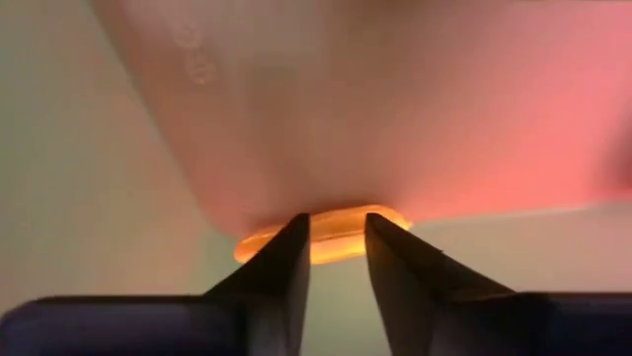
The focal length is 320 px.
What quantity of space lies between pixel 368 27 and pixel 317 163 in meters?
0.049

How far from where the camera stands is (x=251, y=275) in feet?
0.211

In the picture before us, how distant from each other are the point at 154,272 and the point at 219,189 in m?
0.067

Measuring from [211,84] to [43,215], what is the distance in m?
0.097

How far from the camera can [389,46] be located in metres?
0.093

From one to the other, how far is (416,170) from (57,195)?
141 mm

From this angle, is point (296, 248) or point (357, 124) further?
point (357, 124)

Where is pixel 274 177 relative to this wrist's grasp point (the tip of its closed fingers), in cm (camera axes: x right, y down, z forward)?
(-2.6, -1.8, 1.3)

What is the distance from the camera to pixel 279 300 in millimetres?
54

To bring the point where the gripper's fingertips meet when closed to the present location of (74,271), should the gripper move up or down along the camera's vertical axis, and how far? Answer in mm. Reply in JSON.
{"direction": "down", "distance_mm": 28}

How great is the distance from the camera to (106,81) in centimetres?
9.7

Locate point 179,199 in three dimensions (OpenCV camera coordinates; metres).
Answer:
(-0.053, 0.009, 0.127)

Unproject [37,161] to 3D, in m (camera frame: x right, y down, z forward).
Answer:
(-0.100, -0.005, 0.115)

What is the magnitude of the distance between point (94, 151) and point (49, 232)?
0.056 metres

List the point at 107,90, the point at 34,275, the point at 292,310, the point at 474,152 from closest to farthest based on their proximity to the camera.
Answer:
1. the point at 292,310
2. the point at 107,90
3. the point at 474,152
4. the point at 34,275

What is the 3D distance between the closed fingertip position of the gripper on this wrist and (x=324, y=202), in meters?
0.024

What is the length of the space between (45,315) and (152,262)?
13.0cm

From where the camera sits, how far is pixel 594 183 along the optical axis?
0.422ft

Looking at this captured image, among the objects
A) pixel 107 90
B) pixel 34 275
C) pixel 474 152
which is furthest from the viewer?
pixel 34 275

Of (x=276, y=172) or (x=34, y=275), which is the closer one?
(x=276, y=172)

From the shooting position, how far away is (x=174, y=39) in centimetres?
9.0

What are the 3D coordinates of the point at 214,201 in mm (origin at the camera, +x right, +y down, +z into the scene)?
(-39, 10, 128)

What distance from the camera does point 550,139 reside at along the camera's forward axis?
11.6 centimetres

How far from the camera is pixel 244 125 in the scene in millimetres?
108

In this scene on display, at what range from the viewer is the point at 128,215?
132 millimetres

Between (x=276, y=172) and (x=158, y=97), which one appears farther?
(x=276, y=172)

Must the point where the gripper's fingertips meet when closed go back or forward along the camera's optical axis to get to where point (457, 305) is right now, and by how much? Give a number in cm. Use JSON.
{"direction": "back", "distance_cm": 5.5}
